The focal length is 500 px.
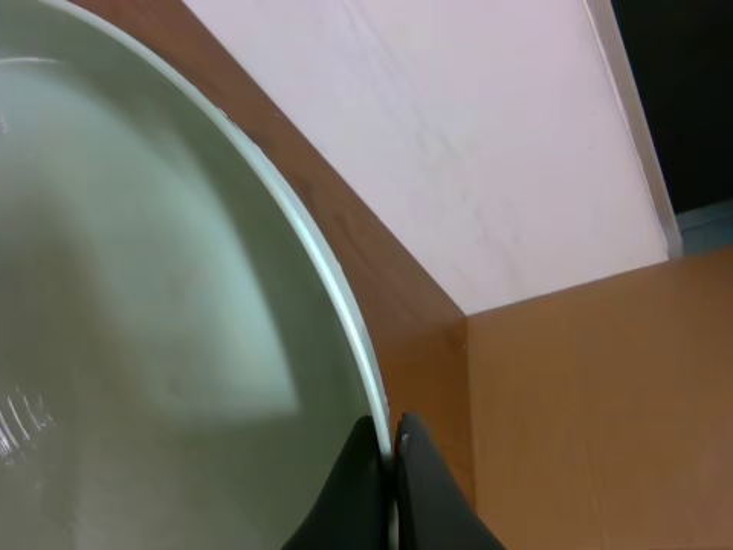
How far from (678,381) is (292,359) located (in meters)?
0.794

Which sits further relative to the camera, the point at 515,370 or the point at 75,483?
the point at 515,370

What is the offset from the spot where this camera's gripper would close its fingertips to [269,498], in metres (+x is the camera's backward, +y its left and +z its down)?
(-0.021, 0.024, 0.018)

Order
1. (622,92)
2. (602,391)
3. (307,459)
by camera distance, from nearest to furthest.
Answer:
(307,459) < (622,92) < (602,391)

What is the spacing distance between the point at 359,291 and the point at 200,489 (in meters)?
0.541

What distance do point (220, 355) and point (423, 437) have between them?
51mm

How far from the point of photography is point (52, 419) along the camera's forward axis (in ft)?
0.415

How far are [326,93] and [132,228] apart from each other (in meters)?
0.549

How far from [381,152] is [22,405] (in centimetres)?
59.8

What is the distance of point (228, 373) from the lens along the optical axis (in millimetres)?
110

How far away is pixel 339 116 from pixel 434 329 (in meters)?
0.383

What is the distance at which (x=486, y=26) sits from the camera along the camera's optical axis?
0.540 meters

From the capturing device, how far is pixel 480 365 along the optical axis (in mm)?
910

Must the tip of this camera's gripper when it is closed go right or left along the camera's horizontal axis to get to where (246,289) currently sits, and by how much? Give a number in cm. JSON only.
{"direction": "left", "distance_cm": 2.6}

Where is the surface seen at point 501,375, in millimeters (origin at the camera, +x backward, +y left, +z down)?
(-877, -241, 178)

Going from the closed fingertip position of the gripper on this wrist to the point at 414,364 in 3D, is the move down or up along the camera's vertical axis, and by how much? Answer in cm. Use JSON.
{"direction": "down", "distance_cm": 9.7}

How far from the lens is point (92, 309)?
117mm

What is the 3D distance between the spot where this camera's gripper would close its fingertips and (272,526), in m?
0.041

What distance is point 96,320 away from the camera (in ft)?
0.386

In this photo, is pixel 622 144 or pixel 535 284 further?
pixel 535 284

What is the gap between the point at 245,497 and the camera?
0.118 m

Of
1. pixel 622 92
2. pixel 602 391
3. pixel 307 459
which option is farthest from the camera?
pixel 602 391

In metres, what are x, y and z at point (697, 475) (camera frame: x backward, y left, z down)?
(-0.656, -0.447, 0.271)

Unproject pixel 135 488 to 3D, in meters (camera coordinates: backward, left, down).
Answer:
(-0.126, 0.058, 0.054)

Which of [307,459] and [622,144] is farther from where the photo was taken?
[622,144]

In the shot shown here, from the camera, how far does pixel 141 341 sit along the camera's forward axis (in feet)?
0.380

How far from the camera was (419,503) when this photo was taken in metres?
0.062
